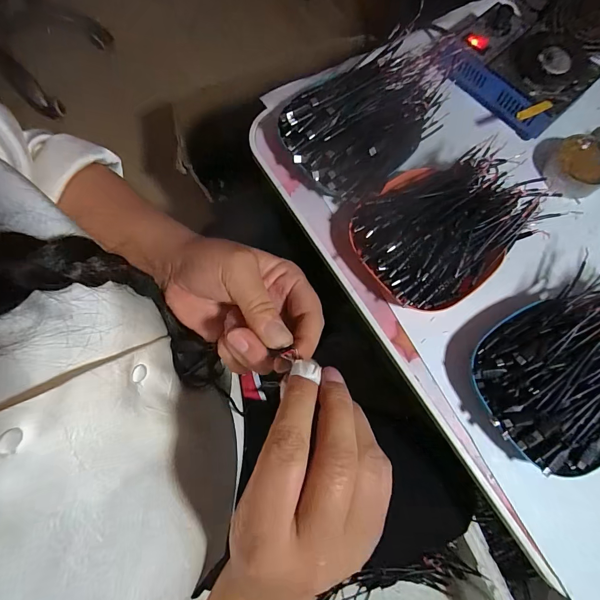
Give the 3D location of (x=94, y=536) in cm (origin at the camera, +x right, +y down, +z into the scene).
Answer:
(-10.3, 11.9, 18.1)

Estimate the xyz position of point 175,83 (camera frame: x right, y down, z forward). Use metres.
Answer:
(-0.422, -0.733, 1.222)

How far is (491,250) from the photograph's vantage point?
0.346 meters

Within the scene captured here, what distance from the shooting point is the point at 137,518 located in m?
0.201

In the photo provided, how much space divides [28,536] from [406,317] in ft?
1.054

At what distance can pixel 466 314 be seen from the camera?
1.214ft

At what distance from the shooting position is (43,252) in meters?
0.189

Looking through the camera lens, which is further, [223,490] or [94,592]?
[223,490]

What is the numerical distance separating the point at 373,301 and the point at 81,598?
1.004 ft

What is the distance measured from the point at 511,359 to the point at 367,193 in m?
0.209

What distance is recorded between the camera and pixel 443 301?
340 millimetres

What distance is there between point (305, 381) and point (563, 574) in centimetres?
32.0

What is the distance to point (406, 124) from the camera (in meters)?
0.384

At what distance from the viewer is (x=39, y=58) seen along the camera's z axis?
1.143 metres

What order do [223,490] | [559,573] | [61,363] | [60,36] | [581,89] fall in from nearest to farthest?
[61,363]
[223,490]
[559,573]
[581,89]
[60,36]

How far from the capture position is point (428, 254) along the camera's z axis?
32.8cm

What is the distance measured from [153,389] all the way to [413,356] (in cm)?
24.5

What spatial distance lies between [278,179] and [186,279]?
215 millimetres

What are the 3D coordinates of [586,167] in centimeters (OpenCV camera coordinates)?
(30.7, -14.2, 38.6)

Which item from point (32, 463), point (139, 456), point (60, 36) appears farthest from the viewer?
point (60, 36)

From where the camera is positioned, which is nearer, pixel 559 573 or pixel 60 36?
pixel 559 573

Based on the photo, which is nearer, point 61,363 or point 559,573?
point 61,363

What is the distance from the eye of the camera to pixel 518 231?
34.4 cm
